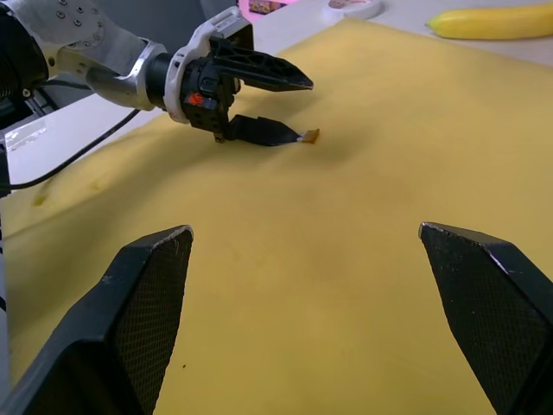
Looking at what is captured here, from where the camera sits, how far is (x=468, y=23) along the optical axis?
440 millimetres

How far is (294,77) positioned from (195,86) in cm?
8.4

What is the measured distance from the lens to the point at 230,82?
0.293 metres

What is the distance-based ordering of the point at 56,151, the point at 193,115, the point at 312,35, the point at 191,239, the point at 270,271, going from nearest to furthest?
the point at 191,239
the point at 270,271
the point at 193,115
the point at 56,151
the point at 312,35

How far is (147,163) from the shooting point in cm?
35.1

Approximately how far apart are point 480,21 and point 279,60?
333 mm

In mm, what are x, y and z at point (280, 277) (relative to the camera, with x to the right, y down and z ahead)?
(3, 49, 225)

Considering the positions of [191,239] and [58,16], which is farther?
[58,16]

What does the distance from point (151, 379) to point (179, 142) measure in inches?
12.74

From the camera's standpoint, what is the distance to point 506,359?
0.066 meters

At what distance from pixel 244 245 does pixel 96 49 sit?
20.7 cm

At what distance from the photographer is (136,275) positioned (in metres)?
0.066

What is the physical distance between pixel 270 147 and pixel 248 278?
5.66 inches

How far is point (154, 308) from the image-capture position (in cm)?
7.1

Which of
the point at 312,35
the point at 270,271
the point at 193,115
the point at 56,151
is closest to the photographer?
the point at 270,271

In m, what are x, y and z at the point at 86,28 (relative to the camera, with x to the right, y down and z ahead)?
(-0.153, -0.143, 0.275)

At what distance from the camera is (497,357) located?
0.227ft

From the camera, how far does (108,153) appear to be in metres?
0.381

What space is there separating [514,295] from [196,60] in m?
0.288

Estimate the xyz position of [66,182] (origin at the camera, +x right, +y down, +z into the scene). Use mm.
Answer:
(-222, -22, 359)

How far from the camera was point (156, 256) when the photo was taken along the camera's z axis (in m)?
0.075

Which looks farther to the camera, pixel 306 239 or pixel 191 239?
pixel 306 239
